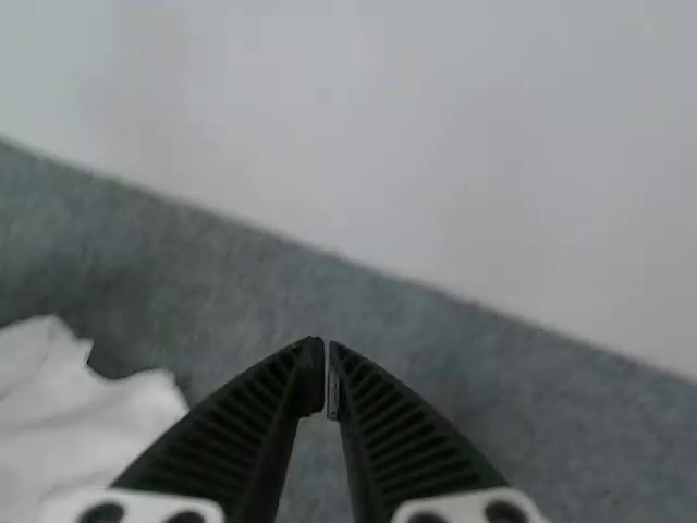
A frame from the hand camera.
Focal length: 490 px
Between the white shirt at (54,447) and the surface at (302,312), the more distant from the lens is the surface at (302,312).
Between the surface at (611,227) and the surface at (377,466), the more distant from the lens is the surface at (611,227).
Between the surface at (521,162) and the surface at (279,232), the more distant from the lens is the surface at (279,232).
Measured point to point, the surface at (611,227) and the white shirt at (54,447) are 16 in apart.
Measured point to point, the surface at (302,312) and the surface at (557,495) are 10 in apart.
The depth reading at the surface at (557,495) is 15 in.
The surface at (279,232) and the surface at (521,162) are 9 in apart.
